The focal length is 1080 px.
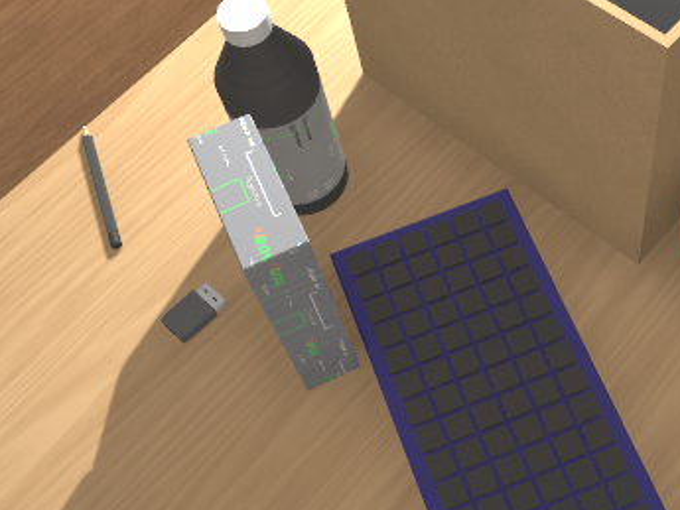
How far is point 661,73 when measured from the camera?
1.745 feet

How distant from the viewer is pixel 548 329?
0.671 m

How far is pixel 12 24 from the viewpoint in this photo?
3.778 ft

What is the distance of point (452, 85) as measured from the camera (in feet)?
2.366

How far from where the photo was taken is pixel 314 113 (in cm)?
68.8

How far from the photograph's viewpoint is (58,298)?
769 mm
